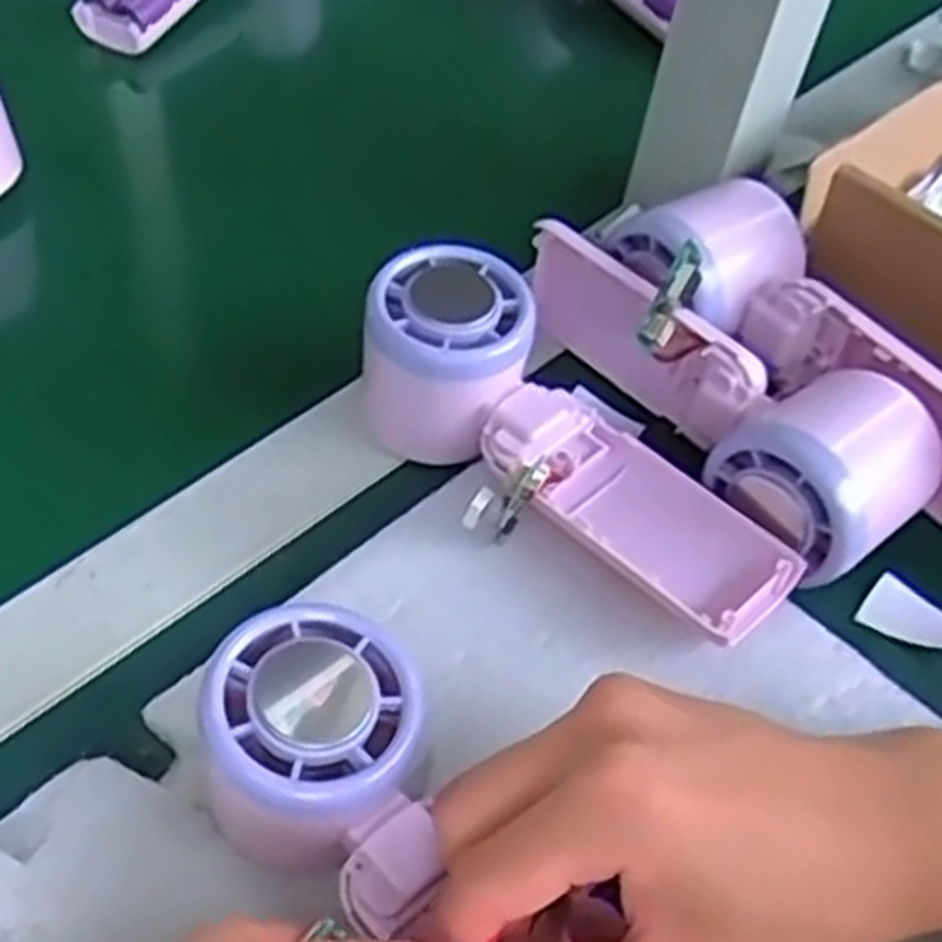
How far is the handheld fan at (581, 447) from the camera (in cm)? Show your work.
Edges: (374, 277), (802, 573)
True span ≈ 16.8 cm
Apparent span = sqrt((802 - 374)^2 + (573 - 277)^2) = 520 px
Focal length ≈ 1160 px
Distance = focal length * true span / apparent span = 1160 * 16.8 / 520 = 37.5 cm
